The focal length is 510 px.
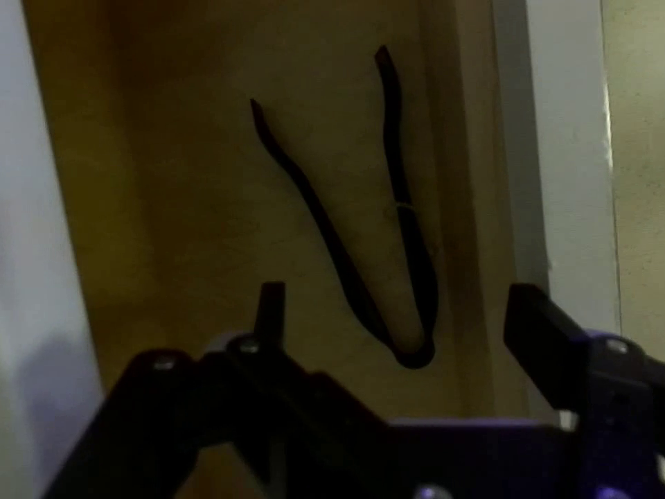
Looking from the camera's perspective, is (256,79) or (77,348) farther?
(256,79)

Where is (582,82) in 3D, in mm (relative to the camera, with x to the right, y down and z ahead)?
(70, -47, 149)

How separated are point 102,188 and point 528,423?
27.0 centimetres

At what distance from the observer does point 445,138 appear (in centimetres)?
26.6

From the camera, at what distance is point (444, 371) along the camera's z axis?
0.967 feet

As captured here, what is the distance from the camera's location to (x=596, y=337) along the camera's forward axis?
128 mm

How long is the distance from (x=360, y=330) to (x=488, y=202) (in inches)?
5.50

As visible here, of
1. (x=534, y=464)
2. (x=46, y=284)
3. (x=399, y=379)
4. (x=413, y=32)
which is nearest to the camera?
(x=534, y=464)

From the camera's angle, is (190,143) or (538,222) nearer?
(538,222)

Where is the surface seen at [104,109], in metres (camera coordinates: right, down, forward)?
(-0.131, -0.081, 0.286)

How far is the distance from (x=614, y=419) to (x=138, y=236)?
10.53 inches

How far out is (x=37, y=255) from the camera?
142 mm

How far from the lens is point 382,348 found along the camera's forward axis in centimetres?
29.6

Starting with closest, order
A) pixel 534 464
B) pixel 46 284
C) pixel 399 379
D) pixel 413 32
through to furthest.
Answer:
pixel 534 464, pixel 46 284, pixel 413 32, pixel 399 379

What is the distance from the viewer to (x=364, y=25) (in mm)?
265

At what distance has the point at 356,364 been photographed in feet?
0.986

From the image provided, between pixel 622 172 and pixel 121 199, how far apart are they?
0.900 feet

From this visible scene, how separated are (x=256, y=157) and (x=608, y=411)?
0.226 m

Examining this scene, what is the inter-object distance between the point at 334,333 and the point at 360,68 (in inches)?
5.82

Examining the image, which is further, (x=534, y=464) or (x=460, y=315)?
(x=460, y=315)

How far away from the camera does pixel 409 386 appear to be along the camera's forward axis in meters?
0.299

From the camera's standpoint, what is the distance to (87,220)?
29.7cm

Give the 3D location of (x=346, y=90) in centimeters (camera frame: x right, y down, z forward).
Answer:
(0.7, -8.5, 27.2)
